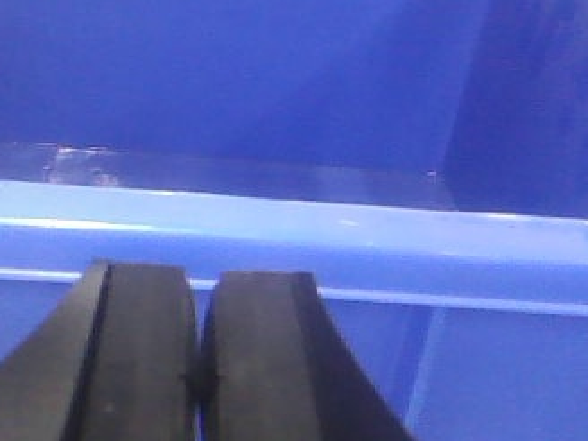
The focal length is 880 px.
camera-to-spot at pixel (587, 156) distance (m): 0.393
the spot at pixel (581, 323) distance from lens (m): 0.206
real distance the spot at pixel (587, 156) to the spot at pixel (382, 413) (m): 0.325
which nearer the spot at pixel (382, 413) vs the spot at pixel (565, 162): spot at pixel (382, 413)
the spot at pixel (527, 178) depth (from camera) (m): 0.448
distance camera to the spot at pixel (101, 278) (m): 0.112
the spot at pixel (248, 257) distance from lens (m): 0.178
